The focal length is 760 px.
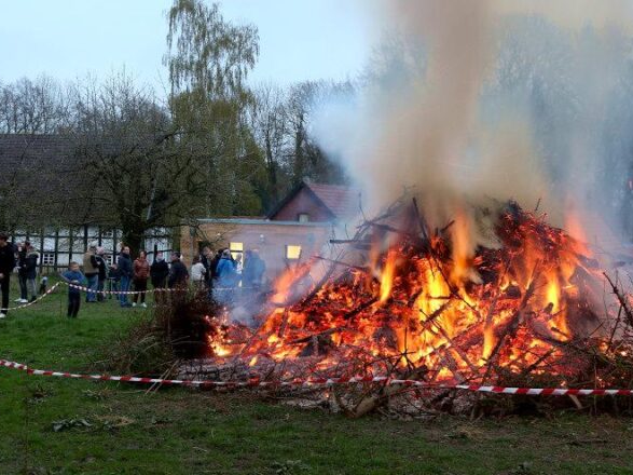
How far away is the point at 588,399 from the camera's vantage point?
739 centimetres

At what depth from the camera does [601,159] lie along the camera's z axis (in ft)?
79.8

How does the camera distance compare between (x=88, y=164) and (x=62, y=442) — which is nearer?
(x=62, y=442)

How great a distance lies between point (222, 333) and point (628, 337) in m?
4.58

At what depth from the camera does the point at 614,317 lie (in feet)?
28.9

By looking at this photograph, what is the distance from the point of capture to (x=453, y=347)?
816 cm

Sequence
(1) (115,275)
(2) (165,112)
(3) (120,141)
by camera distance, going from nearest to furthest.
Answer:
(1) (115,275) < (3) (120,141) < (2) (165,112)

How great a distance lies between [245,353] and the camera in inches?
350

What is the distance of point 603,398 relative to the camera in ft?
24.5

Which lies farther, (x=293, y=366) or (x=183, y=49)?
(x=183, y=49)

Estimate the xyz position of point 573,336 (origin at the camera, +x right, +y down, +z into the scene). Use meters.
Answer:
(2.76, 1.06, 8.35)

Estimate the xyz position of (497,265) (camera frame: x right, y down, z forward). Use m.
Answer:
(2.24, 0.34, 9.58)

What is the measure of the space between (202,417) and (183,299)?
248 centimetres

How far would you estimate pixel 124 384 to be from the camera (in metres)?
8.44

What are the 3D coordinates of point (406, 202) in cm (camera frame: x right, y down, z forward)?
(121, -48, 1042)

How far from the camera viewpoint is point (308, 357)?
8.37 m

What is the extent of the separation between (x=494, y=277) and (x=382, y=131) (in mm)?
2944

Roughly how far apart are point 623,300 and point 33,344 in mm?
8077

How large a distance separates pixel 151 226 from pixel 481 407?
64.0 ft

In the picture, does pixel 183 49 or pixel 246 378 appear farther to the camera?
pixel 183 49

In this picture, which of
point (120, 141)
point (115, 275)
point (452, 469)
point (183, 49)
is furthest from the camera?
point (183, 49)

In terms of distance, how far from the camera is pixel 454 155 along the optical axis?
34.9 feet

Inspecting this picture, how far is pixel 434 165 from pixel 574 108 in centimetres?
936
